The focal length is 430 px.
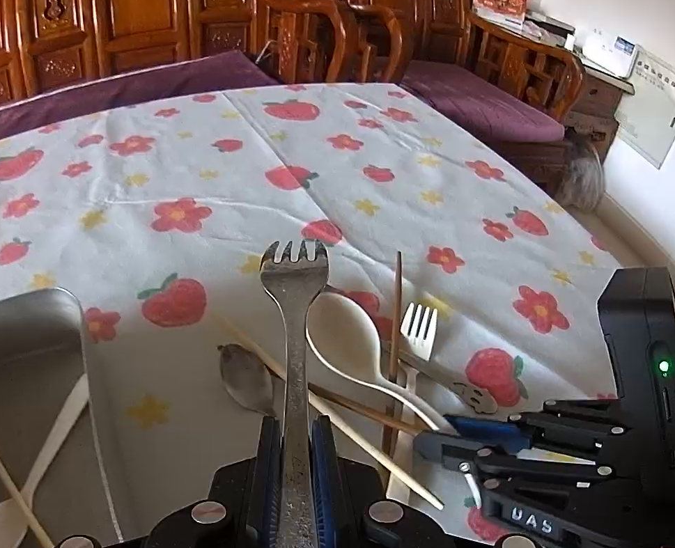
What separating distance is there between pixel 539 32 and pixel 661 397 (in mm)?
1816

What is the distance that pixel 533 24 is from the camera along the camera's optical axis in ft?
4.701

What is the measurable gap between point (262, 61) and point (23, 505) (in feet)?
3.734

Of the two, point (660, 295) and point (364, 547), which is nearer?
point (364, 547)

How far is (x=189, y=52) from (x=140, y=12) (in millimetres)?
195

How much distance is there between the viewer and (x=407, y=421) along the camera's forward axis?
0.808ft

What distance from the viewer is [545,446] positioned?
204 millimetres

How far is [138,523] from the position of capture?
0.564ft

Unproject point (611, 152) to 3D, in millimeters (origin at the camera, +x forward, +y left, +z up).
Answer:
(1538, -1194, 558)

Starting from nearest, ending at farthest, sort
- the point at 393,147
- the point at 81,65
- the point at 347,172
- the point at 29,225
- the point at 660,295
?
the point at 660,295
the point at 29,225
the point at 347,172
the point at 393,147
the point at 81,65

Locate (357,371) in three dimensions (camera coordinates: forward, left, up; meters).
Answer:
(0.259, -0.012, -0.060)

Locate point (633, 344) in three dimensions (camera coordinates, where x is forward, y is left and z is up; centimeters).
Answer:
(11.9, -10.2, -2.0)

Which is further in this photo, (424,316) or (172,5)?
(172,5)

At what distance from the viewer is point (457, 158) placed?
0.541m

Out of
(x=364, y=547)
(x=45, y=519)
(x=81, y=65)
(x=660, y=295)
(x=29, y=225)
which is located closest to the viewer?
(x=364, y=547)

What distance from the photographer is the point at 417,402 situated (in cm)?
24.2

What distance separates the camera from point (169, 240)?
340 mm

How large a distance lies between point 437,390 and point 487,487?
0.111 meters

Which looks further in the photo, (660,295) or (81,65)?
(81,65)

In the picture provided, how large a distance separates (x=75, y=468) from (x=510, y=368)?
0.984 ft

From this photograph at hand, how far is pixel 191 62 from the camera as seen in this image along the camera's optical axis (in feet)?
3.425

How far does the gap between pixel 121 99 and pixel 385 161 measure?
0.691 m

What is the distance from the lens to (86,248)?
0.320 meters
